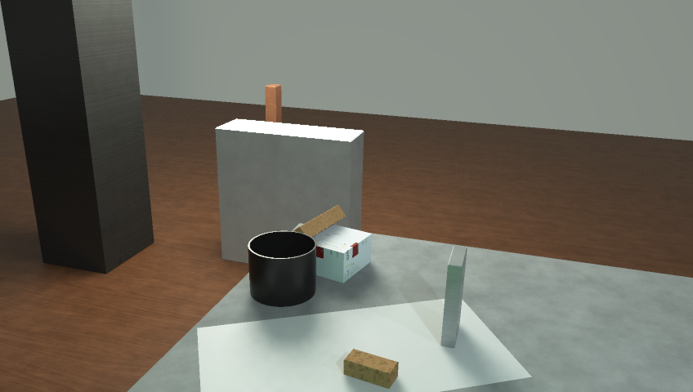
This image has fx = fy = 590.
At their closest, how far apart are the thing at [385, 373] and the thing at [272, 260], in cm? 16.0
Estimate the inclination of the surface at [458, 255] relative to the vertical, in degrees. 90
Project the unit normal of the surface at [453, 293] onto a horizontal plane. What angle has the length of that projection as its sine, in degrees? 90
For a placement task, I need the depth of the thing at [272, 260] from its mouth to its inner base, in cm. 7.4
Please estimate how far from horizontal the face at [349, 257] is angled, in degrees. 90
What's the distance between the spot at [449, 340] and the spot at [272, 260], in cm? 26.4
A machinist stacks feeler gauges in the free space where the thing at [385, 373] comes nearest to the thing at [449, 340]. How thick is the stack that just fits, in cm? 9.0
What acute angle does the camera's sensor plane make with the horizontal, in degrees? 70
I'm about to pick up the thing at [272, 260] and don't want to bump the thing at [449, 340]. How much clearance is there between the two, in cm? 20.0
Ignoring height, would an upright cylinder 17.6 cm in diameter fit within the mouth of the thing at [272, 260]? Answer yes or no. no
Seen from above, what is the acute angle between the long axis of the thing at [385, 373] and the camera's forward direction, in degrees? 65
